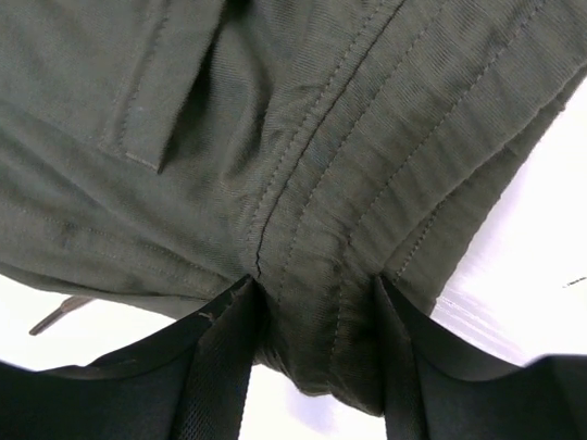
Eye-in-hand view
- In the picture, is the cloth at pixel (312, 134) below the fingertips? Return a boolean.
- False.
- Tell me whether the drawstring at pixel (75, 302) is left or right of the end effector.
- The answer is left.
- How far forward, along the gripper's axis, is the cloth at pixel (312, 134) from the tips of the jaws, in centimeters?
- The cloth at pixel (312, 134) is 1.9 centimeters ahead.
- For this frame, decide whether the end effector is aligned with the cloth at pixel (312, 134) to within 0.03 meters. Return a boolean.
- false
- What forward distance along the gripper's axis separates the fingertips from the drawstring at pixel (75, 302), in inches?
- I'd say 0.3 inches.
